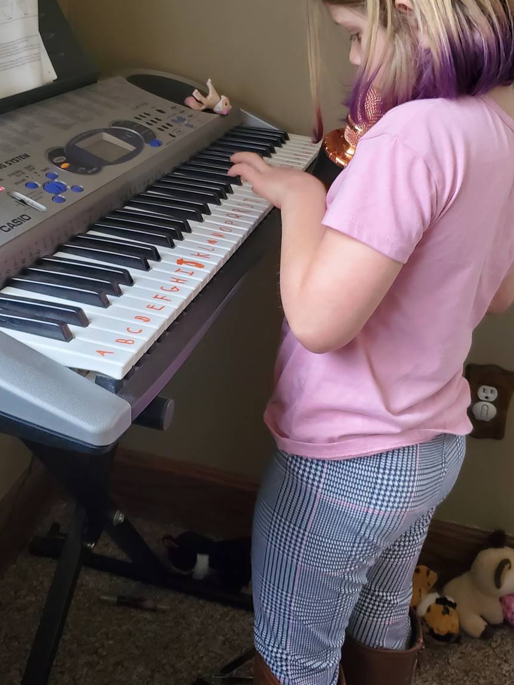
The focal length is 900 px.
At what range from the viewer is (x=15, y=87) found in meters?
1.11

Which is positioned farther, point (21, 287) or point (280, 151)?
point (280, 151)

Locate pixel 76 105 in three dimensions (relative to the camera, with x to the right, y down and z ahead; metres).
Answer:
(-0.25, -0.32, 1.20)

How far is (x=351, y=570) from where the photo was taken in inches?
38.9

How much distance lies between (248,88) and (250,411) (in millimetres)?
618

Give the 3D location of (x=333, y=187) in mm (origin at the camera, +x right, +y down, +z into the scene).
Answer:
(73, -147, 845)

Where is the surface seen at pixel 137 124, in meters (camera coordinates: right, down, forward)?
(-0.16, -0.30, 1.22)

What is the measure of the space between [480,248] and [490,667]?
1.02m

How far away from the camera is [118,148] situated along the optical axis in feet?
3.69

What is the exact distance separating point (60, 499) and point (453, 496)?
0.78 metres

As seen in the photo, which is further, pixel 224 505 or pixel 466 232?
pixel 224 505

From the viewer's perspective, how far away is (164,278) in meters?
0.86

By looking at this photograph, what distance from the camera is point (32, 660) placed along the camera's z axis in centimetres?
110

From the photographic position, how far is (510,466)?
1711mm

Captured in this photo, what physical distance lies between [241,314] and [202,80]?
17.2 inches

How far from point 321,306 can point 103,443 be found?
0.25m

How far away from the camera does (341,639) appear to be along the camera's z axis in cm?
104

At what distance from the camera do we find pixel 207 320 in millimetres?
860

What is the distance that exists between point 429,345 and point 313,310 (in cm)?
17

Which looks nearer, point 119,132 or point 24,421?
point 24,421

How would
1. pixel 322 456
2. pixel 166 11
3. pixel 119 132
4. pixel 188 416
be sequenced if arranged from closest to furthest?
pixel 322 456 < pixel 119 132 < pixel 166 11 < pixel 188 416

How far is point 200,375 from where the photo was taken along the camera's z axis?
69.2 inches

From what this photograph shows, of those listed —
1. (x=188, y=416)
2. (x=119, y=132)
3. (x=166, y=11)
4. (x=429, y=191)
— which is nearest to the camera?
(x=429, y=191)
